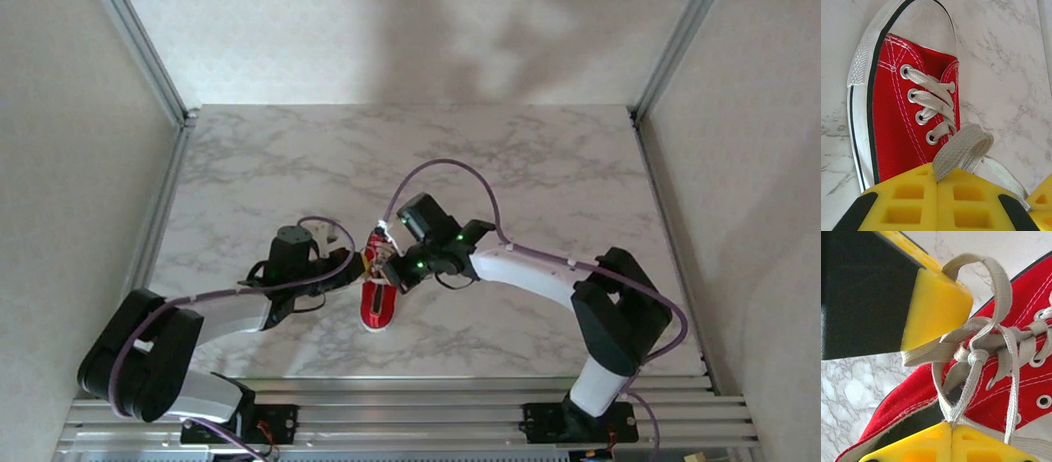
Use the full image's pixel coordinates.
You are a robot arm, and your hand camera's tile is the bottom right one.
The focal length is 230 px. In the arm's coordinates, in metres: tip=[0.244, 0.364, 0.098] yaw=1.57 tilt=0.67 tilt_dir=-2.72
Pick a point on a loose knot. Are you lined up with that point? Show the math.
Loose knot: pixel (975, 354)
Spot straight below the gripper: (972, 423)
Gap right in the picture: about 0.007 m
Gap up in the picture: about 0.035 m
Picture right, in the arm's axes = (cos(yaw), sin(yaw)) = (cos(1.57), sin(1.57)) = (0.001, 1.000)
Picture up, in the arm's axes = (-sin(yaw), cos(yaw)) = (-1.000, 0.001)
Move = gap right * picture right + gap up * picture up = 0.007 * (0.001, 1.000) + 0.035 * (-1.000, 0.001) = (-0.035, 0.007) m
Target = tip + move = (0.244, 0.364) + (-0.035, 0.007) = (0.209, 0.371) m
Distance to move = sqrt((-0.035)^2 + 0.007^2) = 0.036 m
Lined up (within 0.02 m)? 0.036 >= 0.02, so no
